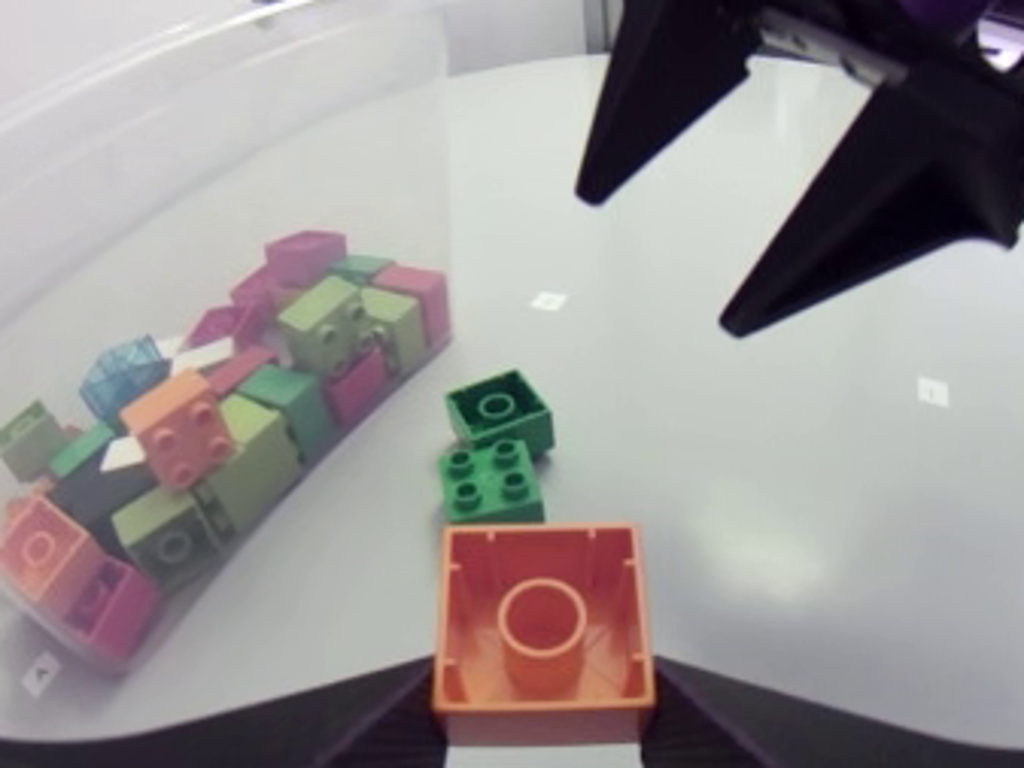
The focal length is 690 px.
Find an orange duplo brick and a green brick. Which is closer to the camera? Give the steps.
Orange duplo brick: at (542, 605), depth ≈ 10.1 cm
Green brick: at (493, 496), depth ≈ 22.8 cm
Comparison: 10.1 < 22.8
Closer to the camera: orange duplo brick
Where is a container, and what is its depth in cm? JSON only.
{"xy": [129, 311], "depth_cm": 16.5}
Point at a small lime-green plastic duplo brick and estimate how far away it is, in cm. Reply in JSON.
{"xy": [34, 438], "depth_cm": 15.1}
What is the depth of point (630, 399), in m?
0.286
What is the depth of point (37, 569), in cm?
16.5
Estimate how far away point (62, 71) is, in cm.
41.1
